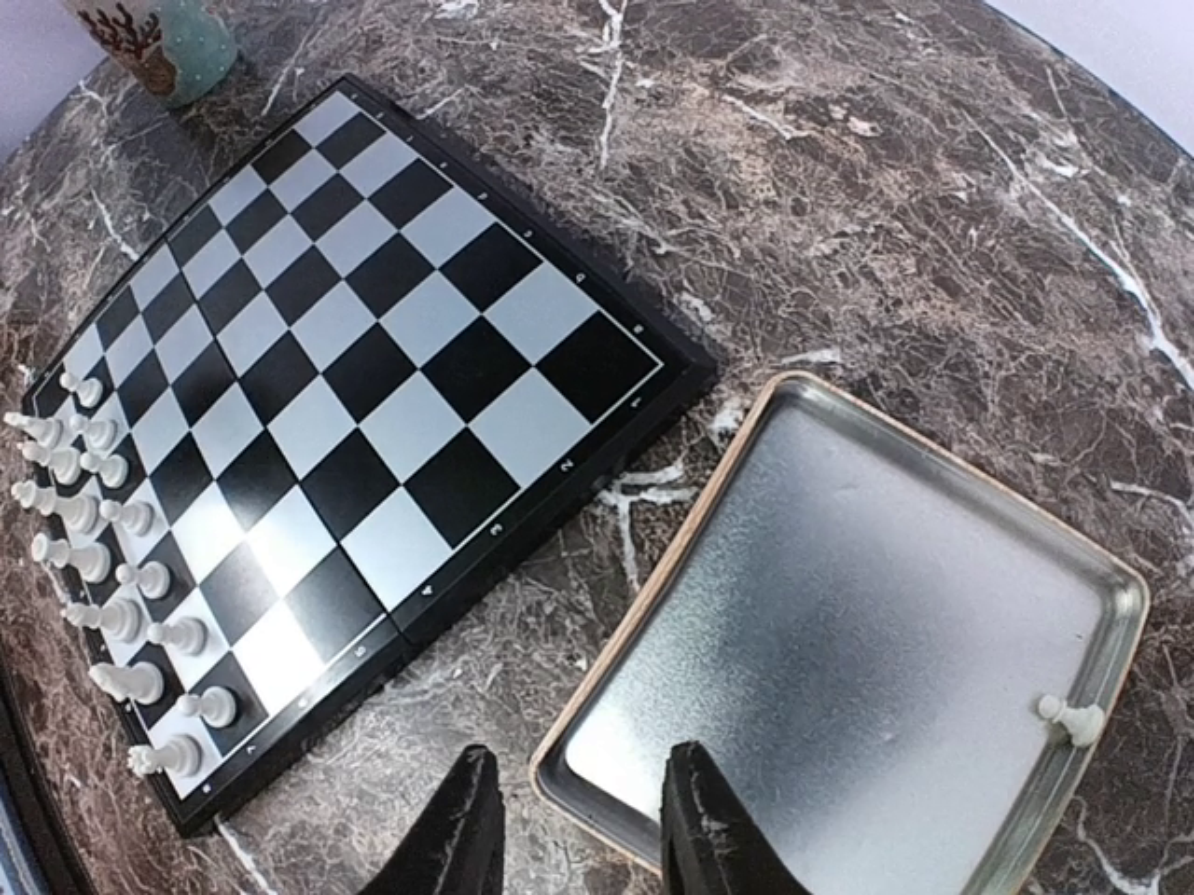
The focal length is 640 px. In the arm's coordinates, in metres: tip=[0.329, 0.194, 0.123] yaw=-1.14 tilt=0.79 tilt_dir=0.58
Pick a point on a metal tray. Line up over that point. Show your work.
Metal tray: at (860, 614)
Where the gripper would land: (635, 716)
Error right in the picture ≈ 0.077 m
Error up in the picture ≈ 0.029 m
Picture right, in the arm's axes = (cos(yaw), sin(yaw)) = (cos(-1.14), sin(-1.14)) = (0.418, -0.909)
Picture up, in the arm's axes = (-sin(yaw), cos(yaw)) = (0.909, 0.418)
Move = error right · picture right + error up · picture up = 0.077 · (0.418, -0.909) + 0.029 · (0.909, 0.418) = (0.059, -0.058) m
New position = tip + move = (0.329, 0.194) + (0.059, -0.058) = (0.388, 0.136) m
Length of the move = √(0.059² + (-0.058)²) = 0.083 m
Lined up before moving (within 0.02 m)? 0.083 ≥ 0.02, so no
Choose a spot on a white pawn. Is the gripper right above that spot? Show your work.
White pawn: at (152, 578)
Where the gripper would land: (635, 716)
Error right in the picture ≈ -0.195 m
Error up in the picture ≈ 0.041 m
Picture right, in the arm's axes = (cos(yaw), sin(yaw)) = (cos(-1.14), sin(-1.14)) = (0.418, -0.909)
Picture up, in the arm's axes = (-sin(yaw), cos(yaw)) = (0.909, 0.418)
Move = error right · picture right + error up · picture up = -0.195 · (0.418, -0.909) + 0.041 · (0.909, 0.418) = (-0.044, 0.194) m
New position = tip + move = (0.329, 0.194) + (-0.044, 0.194) = (0.285, 0.388) m
Length of the move = √((-0.044)² + 0.194²) = 0.199 m
Lined up (within 0.02 m)? 0.199 ≥ 0.02, so no
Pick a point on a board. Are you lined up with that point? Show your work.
Board: at (370, 373)
Where the gripper would land: (635, 716)
Error right in the picture ≈ -0.097 m
Error up in the picture ≈ 0.124 m
Picture right, in the arm's axes = (cos(yaw), sin(yaw)) = (cos(-1.14), sin(-1.14)) = (0.418, -0.909)
Picture up, in the arm's axes = (-sin(yaw), cos(yaw)) = (0.909, 0.418)
Move = error right · picture right + error up · picture up = -0.097 · (0.418, -0.909) + 0.124 · (0.909, 0.418) = (0.072, 0.140) m
New position = tip + move = (0.329, 0.194) + (0.072, 0.140) = (0.401, 0.334) m
Length of the move = √(0.072² + 0.140²) = 0.157 m
Lined up (within 0.02 m)? 0.157 ≥ 0.02, so no
